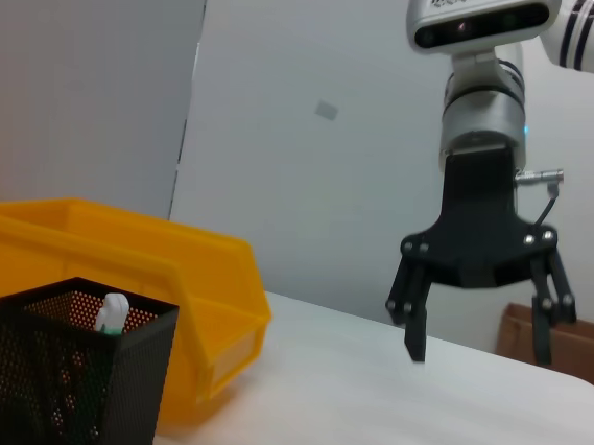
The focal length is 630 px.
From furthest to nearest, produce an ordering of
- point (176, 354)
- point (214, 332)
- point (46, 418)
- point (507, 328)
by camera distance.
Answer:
point (507, 328) → point (214, 332) → point (176, 354) → point (46, 418)

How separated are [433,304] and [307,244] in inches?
77.53

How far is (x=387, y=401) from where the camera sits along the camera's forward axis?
1.912 ft

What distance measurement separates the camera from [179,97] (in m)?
0.884

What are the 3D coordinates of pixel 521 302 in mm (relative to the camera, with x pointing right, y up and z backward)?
(965, -344, -2771)

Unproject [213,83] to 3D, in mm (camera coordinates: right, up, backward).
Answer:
(-120, 201, -912)

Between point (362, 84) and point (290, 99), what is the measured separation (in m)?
0.105

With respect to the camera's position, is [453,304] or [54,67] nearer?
[54,67]

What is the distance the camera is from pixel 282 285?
0.952 meters

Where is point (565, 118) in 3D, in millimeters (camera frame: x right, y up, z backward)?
(1042, 405, -2504)

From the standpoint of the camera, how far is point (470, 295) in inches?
109.44

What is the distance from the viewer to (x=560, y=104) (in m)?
2.499

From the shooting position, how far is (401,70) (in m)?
0.902

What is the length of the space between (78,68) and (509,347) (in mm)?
2311

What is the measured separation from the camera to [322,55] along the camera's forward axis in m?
0.902

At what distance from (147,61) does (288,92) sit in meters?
0.215

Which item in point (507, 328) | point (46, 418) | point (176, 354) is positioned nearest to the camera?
point (46, 418)

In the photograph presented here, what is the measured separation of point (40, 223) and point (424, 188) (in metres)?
0.555

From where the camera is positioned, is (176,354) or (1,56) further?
(1,56)

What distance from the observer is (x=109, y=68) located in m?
0.711

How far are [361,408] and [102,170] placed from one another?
40.6 centimetres

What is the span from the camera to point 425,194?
0.926 metres

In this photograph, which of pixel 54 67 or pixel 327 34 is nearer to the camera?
pixel 54 67
